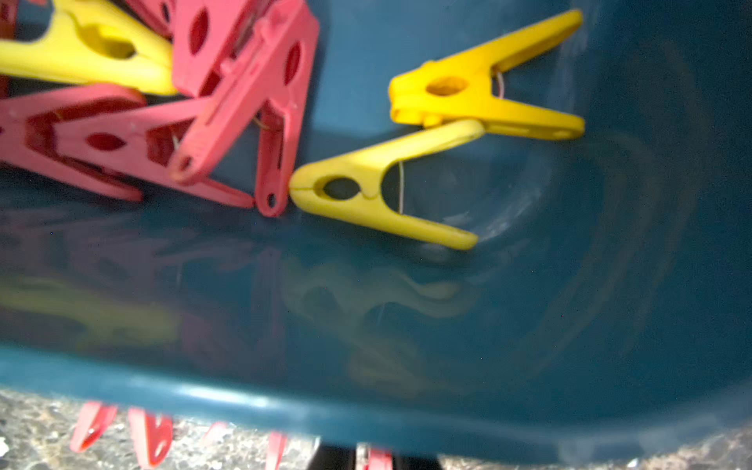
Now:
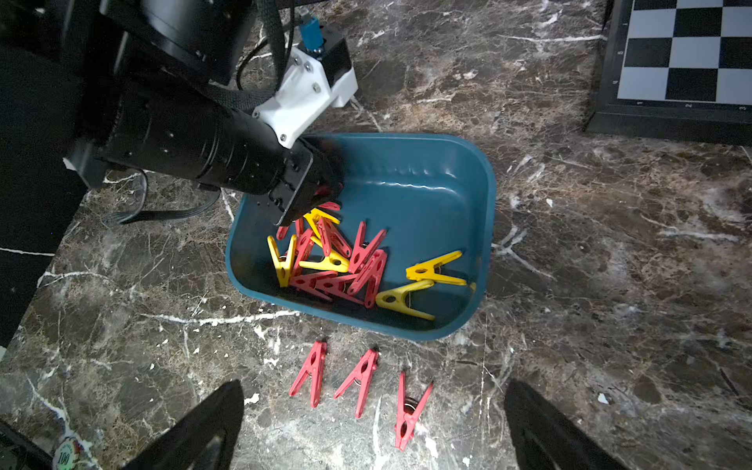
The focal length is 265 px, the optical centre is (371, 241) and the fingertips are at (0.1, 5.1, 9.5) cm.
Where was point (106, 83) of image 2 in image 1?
out of view
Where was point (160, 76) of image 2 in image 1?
out of view
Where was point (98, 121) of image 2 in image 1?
out of view
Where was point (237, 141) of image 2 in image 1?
out of view
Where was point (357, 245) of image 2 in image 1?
out of view
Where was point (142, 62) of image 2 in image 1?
out of view
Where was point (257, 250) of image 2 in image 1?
out of view
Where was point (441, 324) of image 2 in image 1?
[496, 260]
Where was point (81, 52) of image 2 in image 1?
out of view
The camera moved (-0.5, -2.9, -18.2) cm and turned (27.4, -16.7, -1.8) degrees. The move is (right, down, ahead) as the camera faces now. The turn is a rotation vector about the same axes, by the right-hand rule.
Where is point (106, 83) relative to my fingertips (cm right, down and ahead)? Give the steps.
In image 1: out of view, so can't triangulate
Estimated depth ≈ 12.4 cm
Right of the camera ≈ -12.5 cm
Down from the camera ≈ -6.9 cm
From the fingertips = (right, down, depth) − fingertips = (-12.5, -6.9, 12.4) − (0.1, 5.1, 9.5) = (-12.6, -12.0, 2.9) cm
Between the fingers? no
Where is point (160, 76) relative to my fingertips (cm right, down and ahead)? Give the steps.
In image 1: out of view, so can't triangulate
Estimated depth ≈ 14.3 cm
Right of the camera ≈ -11.5 cm
Down from the camera ≈ -8.4 cm
From the fingertips = (right, down, depth) − fingertips = (-11.5, -8.4, 14.3) − (0.1, 5.1, 9.5) = (-11.6, -13.5, 4.8) cm
Between the fingers? no
